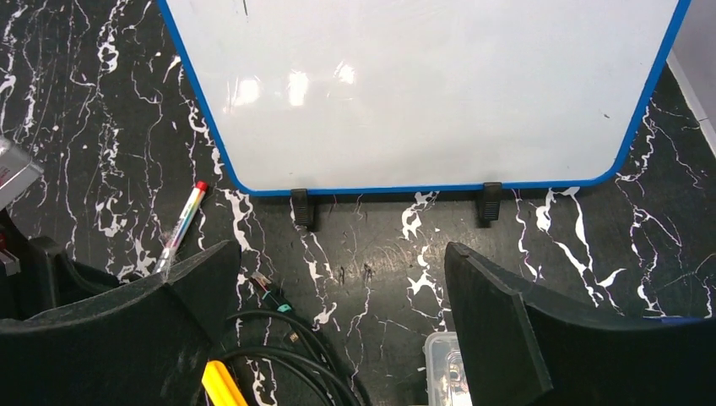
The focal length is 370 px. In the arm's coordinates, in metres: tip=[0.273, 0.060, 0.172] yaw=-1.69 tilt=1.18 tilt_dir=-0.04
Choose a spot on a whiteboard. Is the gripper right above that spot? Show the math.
Whiteboard: at (366, 95)
Spot straight below the gripper: (382, 284)
Offset right in the image ≈ 0.003 m
Offset up in the image ≈ 0.115 m
Image right, in the arm's axes = (cos(yaw), sin(yaw)) = (cos(-1.69), sin(-1.69)) = (-0.119, -0.993)
Image up, in the arm's axes = (-sin(yaw), cos(yaw)) = (0.993, -0.119)
Move = offset right × image right + offset up × image up = 0.003 × (-0.119, -0.993) + 0.115 × (0.993, -0.119) = (0.114, -0.017) m
Goal = tip + move = (0.273, 0.060) + (0.114, -0.017) = (0.387, 0.043) m
Distance to move = √(0.114² + (-0.017)²) = 0.115 m
Lined up (within 0.02 m)? 0.115 ≥ 0.02, so no
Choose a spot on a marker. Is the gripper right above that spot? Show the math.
Marker: at (200, 189)
Spot straight below the gripper: (382, 284)
Offset right in the image ≈ -0.165 m
Offset up in the image ≈ 0.088 m
Image right, in the arm's axes = (cos(yaw), sin(yaw)) = (cos(-1.69), sin(-1.69)) = (-0.119, -0.993)
Image up, in the arm's axes = (-sin(yaw), cos(yaw)) = (0.993, -0.119)
Move = offset right × image right + offset up × image up = -0.165 × (-0.119, -0.993) + 0.088 × (0.993, -0.119) = (0.107, 0.153) m
Goal = tip + move = (0.273, 0.060) + (0.107, 0.153) = (0.380, 0.213) m
Distance to move = √(0.107² + 0.153²) = 0.187 m
Lined up (within 0.02 m)? 0.187 ≥ 0.02, so no
